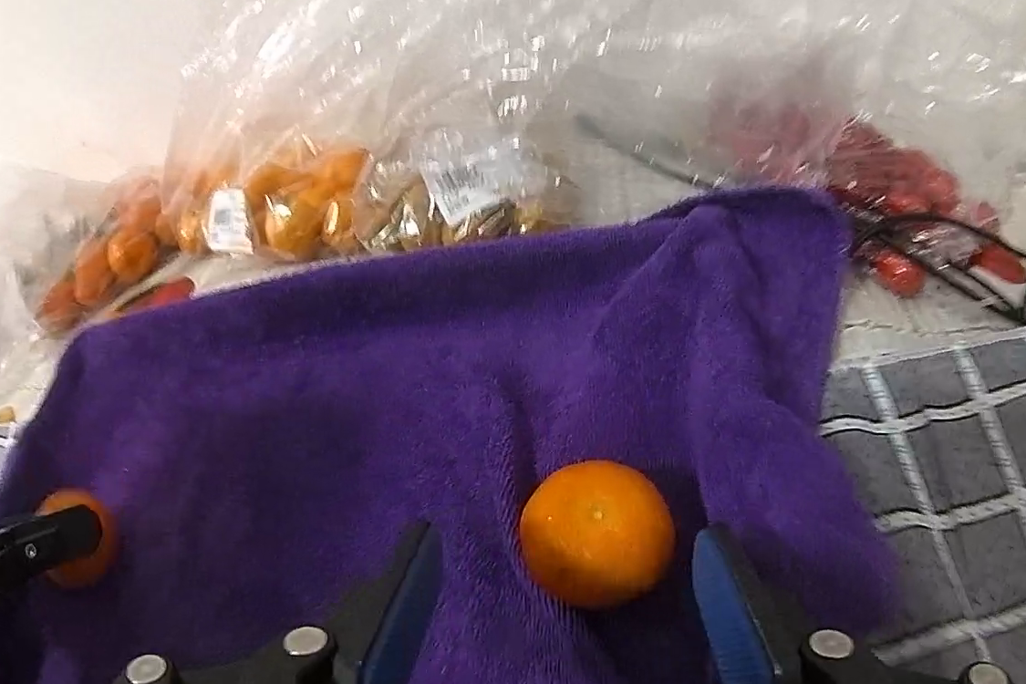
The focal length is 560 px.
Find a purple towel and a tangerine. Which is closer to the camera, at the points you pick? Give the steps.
Purple towel: at (261, 435), depth ≈ 20.5 cm
Tangerine: at (595, 530), depth ≈ 13.6 cm
Comparison: 13.6 < 20.5
Closer to the camera: tangerine
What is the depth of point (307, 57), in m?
0.25
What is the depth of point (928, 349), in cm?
18.8
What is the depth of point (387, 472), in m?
0.19
